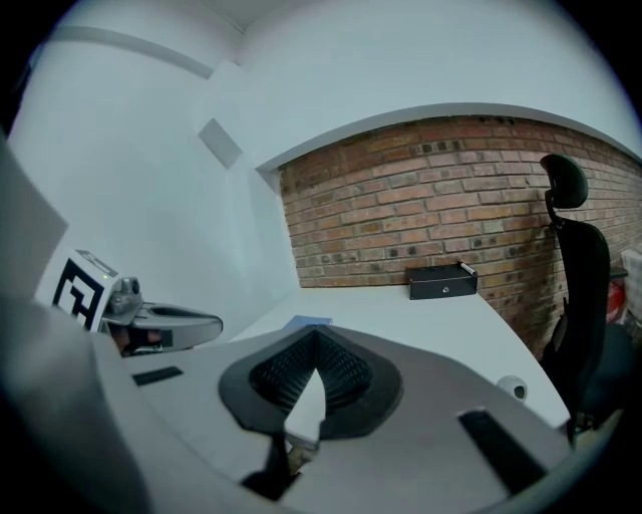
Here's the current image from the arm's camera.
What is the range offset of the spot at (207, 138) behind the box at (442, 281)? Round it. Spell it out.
Eight centimetres.

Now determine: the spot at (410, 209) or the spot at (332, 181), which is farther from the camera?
The spot at (332, 181).

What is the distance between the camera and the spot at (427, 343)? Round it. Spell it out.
Twenty-eight centimetres.

